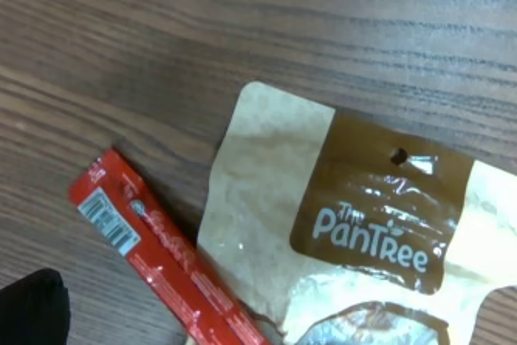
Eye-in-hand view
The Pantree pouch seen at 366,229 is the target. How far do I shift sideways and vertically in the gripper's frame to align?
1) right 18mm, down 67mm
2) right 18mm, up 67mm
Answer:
1
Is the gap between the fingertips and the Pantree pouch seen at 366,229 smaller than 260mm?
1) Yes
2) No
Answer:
1
